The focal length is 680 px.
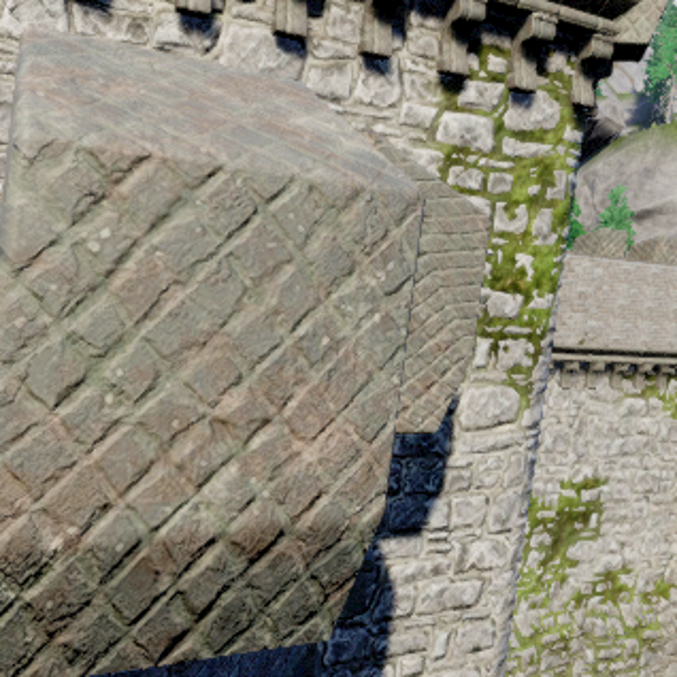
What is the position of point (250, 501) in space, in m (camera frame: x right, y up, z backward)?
(-0.30, -0.51, -2.31)

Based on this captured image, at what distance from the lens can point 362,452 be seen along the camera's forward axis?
2.47 meters

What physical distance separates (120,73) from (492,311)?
663cm

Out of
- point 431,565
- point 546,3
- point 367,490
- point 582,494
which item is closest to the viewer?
point 367,490

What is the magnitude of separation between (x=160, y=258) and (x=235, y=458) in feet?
2.28

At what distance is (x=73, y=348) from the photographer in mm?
1925

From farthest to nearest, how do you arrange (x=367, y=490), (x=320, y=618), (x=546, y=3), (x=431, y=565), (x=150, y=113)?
(x=431, y=565) → (x=546, y=3) → (x=320, y=618) → (x=367, y=490) → (x=150, y=113)

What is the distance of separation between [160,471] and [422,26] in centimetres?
649

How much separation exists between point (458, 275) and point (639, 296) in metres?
17.4

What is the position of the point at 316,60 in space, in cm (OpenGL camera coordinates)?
(-24, 289, -669)

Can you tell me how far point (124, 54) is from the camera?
2708 mm

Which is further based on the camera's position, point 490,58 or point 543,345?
point 543,345

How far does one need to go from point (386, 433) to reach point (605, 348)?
64.5ft

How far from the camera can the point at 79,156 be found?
71.0 inches

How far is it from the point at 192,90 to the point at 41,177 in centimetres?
98

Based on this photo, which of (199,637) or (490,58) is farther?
(490,58)

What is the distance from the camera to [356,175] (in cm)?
227

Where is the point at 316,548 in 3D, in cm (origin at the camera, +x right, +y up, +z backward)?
(-9, -71, -253)

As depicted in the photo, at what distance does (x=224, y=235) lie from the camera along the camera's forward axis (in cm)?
205

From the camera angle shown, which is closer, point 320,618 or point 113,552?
point 113,552

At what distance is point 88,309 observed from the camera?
6.29 ft

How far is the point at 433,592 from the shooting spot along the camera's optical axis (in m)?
8.99

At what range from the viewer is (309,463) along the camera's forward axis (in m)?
2.38
